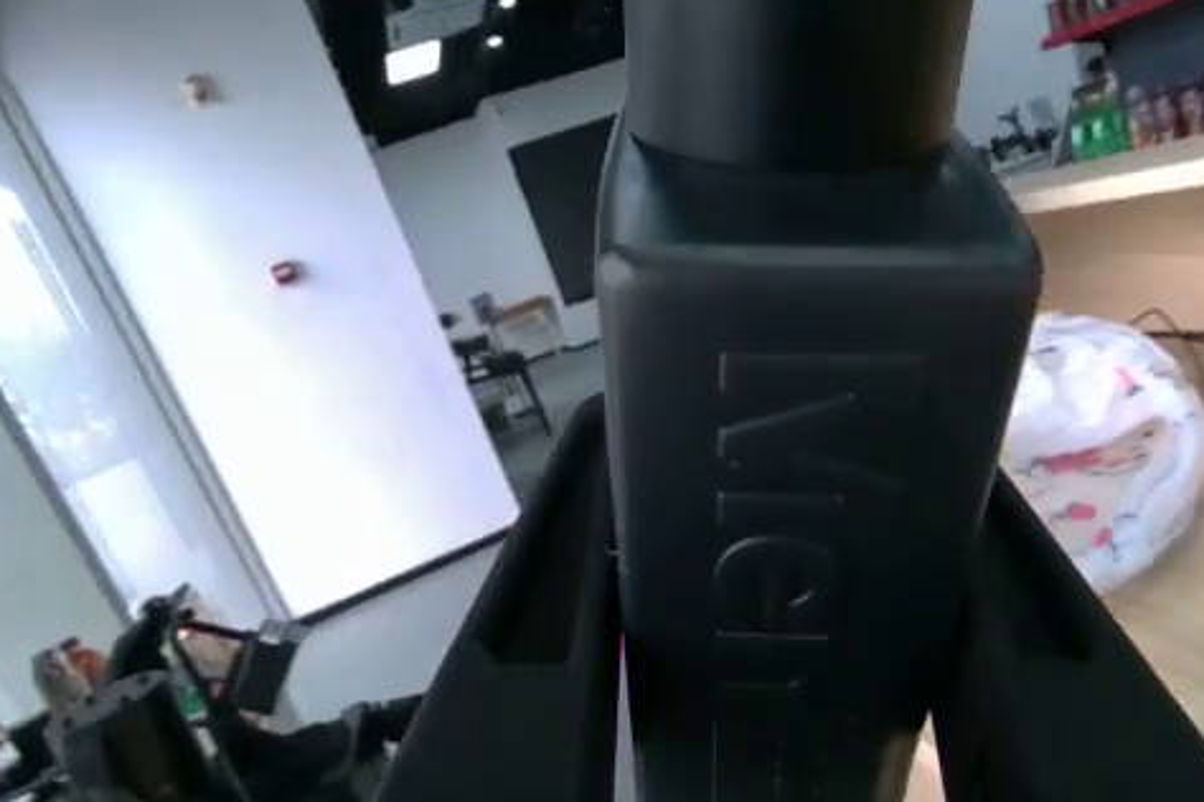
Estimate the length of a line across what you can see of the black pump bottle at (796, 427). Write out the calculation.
Actual span: about 3.3 cm
Endpoints: (610, 427), (1002, 427)
Span in pixels = 1002 - 610 = 392 px
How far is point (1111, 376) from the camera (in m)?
0.570
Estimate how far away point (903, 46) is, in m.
0.063
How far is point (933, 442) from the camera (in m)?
0.071
